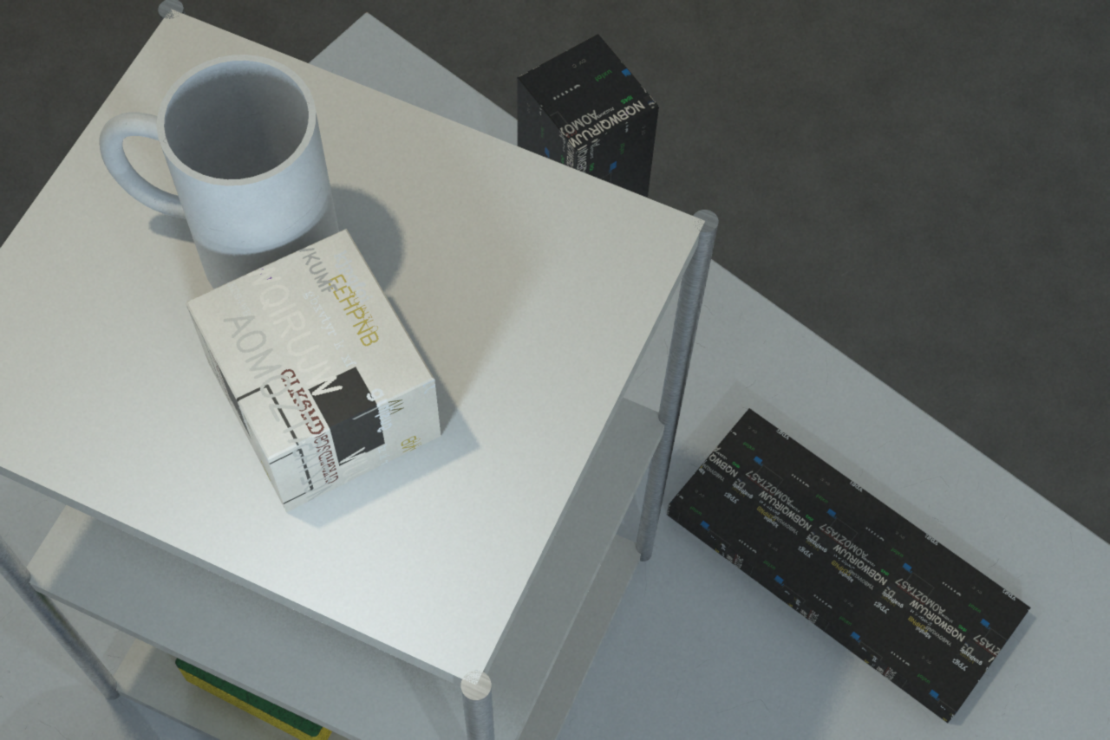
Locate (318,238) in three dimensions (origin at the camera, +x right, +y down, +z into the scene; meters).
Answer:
(-0.105, -0.058, 0.738)

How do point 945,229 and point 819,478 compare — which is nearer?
point 819,478

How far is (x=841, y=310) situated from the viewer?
2.011 m

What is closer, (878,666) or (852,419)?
(878,666)

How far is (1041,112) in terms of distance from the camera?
2146 millimetres

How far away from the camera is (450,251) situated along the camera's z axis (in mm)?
784

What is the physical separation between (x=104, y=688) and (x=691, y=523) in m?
0.423

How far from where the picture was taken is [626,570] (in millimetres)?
1186

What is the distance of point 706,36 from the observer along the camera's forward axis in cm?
219.0

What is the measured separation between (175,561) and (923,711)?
533 mm

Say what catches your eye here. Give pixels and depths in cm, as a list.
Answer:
- mug (234,141): 74.8 cm

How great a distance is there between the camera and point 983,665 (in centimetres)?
115.0

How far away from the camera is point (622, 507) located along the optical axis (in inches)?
38.09

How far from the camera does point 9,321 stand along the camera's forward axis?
2.505 feet

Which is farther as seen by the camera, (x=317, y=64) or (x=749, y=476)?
(x=317, y=64)

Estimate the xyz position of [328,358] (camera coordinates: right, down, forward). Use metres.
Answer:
(-0.094, -0.005, 0.691)

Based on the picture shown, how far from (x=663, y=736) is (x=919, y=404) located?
0.910 m

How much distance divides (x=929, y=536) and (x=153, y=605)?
1.825 feet
